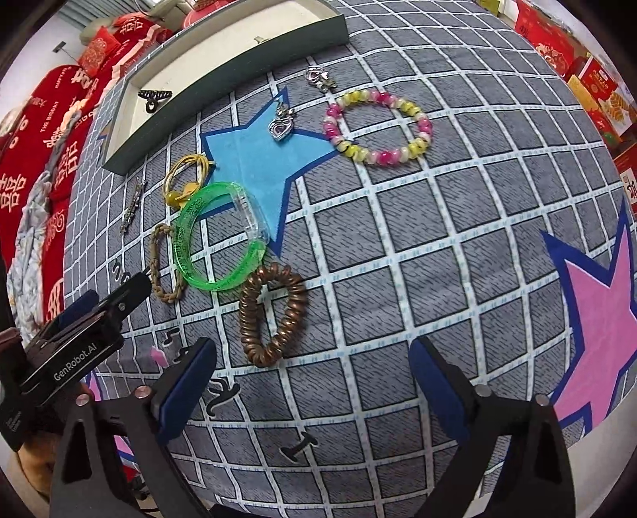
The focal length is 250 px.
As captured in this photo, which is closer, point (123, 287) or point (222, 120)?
point (123, 287)

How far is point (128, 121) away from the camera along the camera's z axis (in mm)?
220

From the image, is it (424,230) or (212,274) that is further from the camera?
(212,274)

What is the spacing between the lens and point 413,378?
121 mm

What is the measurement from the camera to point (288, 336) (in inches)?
5.27

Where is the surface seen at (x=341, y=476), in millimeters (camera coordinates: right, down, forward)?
(21, 141, 124)

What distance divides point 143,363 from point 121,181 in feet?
0.682

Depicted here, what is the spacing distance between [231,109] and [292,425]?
0.820 ft

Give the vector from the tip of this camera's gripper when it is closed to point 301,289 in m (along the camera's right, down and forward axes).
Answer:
(-0.007, -0.027, 0.006)

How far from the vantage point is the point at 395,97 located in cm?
12.9

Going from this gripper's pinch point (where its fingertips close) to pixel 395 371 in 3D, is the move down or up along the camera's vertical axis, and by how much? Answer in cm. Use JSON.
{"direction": "down", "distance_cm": 1.9}

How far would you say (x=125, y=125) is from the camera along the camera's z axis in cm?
21.5

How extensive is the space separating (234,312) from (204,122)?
0.568 ft

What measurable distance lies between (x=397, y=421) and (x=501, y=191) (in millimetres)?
155

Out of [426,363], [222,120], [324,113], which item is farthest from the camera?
[222,120]

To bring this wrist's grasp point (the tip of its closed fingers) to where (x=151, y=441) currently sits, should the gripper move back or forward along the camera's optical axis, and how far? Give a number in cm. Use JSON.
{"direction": "back", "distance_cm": 8.5}

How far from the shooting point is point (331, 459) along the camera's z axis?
0.419ft

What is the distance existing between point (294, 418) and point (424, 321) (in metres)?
0.099

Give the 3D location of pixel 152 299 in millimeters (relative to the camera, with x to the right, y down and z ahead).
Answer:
(-136, 23, 176)

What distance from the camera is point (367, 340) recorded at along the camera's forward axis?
0.129 m

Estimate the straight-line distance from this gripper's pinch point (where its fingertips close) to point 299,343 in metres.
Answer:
0.014

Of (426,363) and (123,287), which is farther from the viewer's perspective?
(123,287)

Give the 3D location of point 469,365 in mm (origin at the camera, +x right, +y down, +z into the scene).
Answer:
(90, 54, 112)

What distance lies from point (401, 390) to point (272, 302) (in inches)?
3.67

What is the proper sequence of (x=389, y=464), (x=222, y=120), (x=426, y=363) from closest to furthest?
(x=426, y=363)
(x=389, y=464)
(x=222, y=120)

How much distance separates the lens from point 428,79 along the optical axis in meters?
0.129

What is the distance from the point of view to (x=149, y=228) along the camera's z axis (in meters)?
0.184
